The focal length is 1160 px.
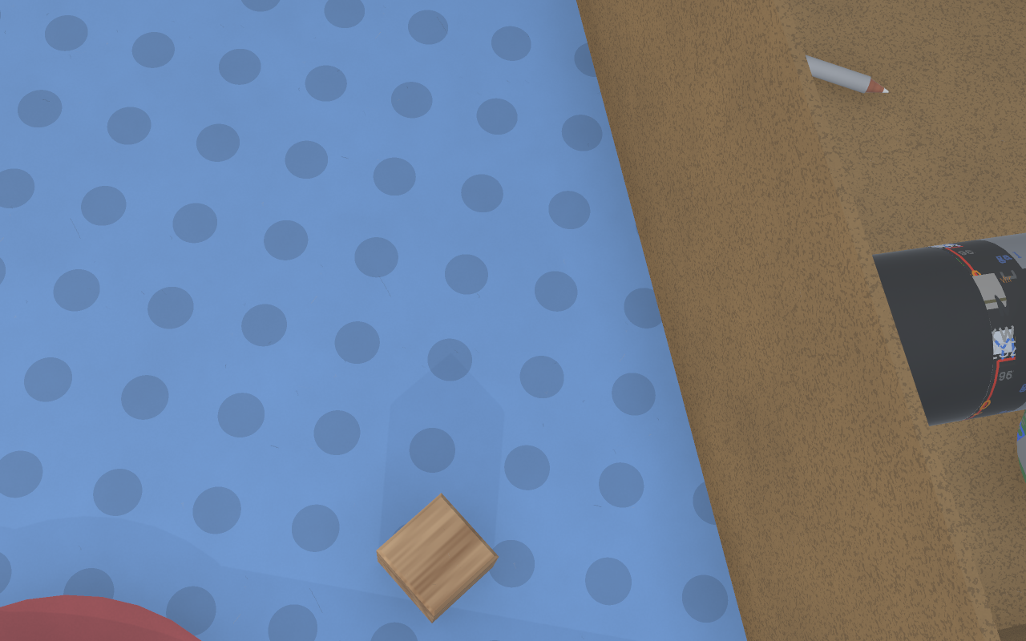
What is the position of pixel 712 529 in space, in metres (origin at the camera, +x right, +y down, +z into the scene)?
(0.095, 0.099, 0.551)

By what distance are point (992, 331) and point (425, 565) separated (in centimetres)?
25.3

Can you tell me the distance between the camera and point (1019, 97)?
645 mm

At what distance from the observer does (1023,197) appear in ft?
2.046

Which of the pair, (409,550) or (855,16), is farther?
(855,16)

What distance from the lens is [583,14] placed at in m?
0.631

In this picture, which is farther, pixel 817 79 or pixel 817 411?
pixel 817 79

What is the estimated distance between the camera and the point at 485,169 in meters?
0.603

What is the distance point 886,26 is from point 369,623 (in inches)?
16.89

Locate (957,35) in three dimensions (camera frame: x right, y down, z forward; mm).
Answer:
(252, -161, 655)

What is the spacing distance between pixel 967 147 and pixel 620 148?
0.194m

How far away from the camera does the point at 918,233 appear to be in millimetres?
610

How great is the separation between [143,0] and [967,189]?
1.485 feet

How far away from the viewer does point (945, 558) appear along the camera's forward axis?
33.7 cm

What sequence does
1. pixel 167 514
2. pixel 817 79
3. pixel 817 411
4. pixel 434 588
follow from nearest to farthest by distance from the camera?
pixel 817 411, pixel 434 588, pixel 167 514, pixel 817 79

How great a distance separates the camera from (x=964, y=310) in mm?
462

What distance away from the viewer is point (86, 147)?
0.586m

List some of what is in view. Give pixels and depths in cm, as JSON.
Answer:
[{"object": "cube", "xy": [436, 558], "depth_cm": 49.7}]
